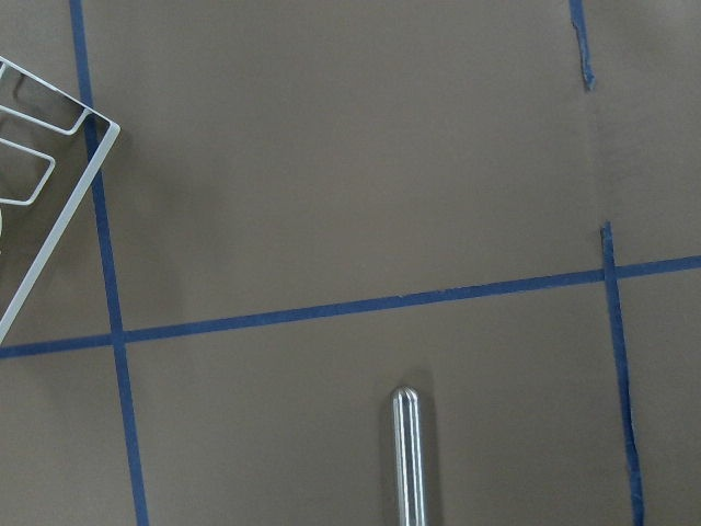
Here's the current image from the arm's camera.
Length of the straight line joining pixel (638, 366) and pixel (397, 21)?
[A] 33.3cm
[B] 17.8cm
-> A
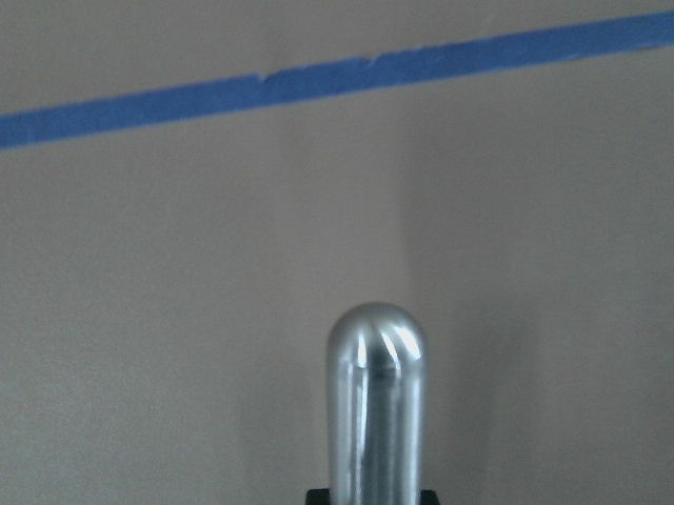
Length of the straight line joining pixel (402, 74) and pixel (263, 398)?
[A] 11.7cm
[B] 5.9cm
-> A
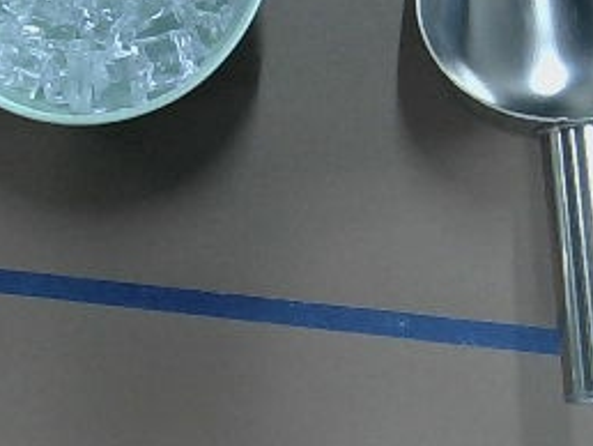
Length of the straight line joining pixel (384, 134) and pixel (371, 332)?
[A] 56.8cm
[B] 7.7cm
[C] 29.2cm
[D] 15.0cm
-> B
